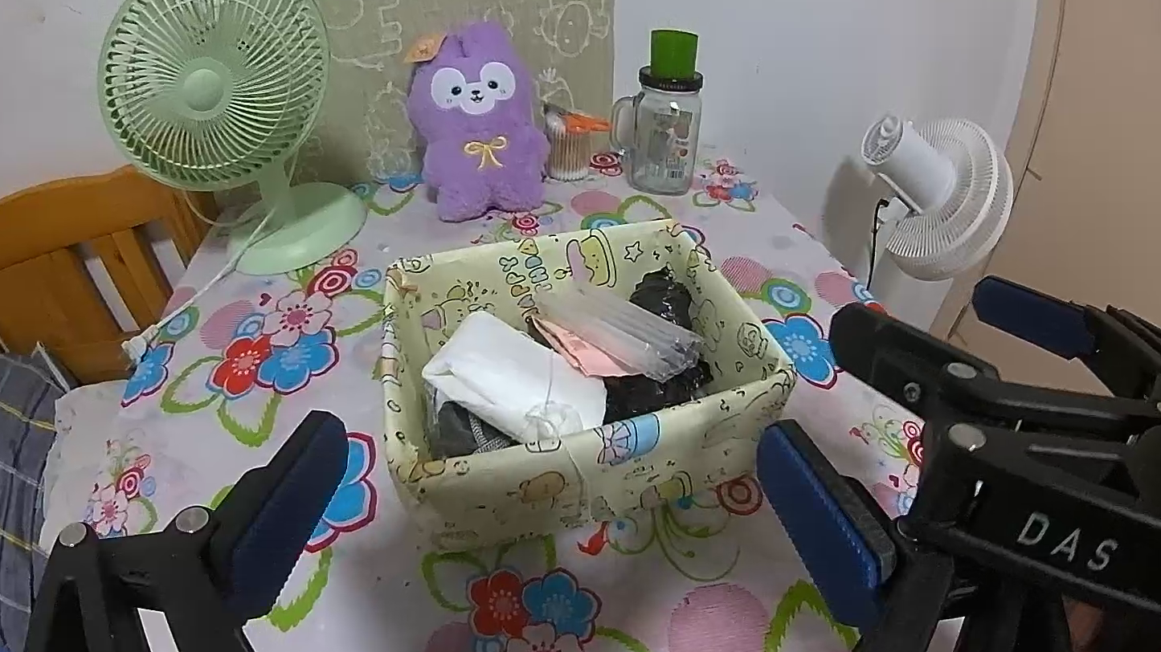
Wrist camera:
With x increasing rightward, is the step dx from the image centre to the white fan at 951,179 positive?
A) no
B) yes
B

Asked to hand over the left-hand one of the two as seen in the picture, which would you give, the green desk fan at 214,55 or the white fan at 951,179?
A) the white fan
B) the green desk fan
B

Which way, left or right in the camera view, would the green desk fan at 214,55 need to slide to close the horizontal gap with the purple plush toy?
A) right
B) left
A

Starting at the camera, which would the arm touch after the shorter straight move, the green desk fan at 214,55 or the purple plush toy?
A) the purple plush toy
B) the green desk fan
B

